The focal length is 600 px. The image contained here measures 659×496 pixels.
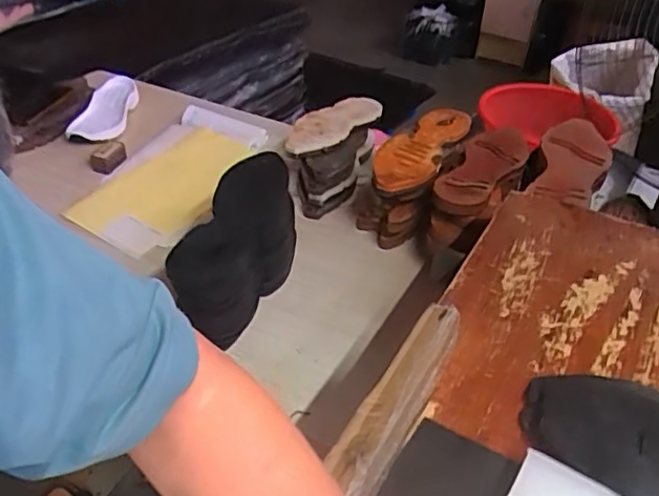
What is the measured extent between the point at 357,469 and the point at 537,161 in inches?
29.98

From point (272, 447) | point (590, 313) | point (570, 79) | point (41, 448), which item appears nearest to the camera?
point (41, 448)

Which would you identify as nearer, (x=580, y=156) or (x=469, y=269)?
(x=469, y=269)

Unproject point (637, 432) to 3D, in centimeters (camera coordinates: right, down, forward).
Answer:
(24.0, 14.4, 47.1)

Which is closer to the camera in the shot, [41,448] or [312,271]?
[41,448]

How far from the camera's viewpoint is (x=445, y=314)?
58.2cm

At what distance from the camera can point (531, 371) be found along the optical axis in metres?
0.563

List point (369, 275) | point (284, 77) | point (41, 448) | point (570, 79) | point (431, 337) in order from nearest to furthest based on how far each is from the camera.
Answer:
point (41, 448) → point (431, 337) → point (369, 275) → point (570, 79) → point (284, 77)

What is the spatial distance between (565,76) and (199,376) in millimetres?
2147

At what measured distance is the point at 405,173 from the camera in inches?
38.19

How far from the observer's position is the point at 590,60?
2.056 metres

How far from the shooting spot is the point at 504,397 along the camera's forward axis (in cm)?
53.7

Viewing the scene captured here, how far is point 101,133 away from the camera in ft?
3.986

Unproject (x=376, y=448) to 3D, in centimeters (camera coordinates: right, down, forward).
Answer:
(3.6, 15.6, 47.1)

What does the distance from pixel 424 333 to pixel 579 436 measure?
0.157 m

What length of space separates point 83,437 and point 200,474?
0.068 m

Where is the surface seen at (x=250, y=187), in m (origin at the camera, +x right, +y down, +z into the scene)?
(-0.112, -0.085, 0.850)

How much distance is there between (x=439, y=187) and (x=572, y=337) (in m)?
0.376

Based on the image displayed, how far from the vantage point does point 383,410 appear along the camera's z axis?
50.2 cm

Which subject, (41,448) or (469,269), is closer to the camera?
(41,448)

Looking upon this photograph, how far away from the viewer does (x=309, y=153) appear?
1.092 m

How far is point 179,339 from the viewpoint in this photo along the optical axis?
0.359m

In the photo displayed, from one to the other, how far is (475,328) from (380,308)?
283mm
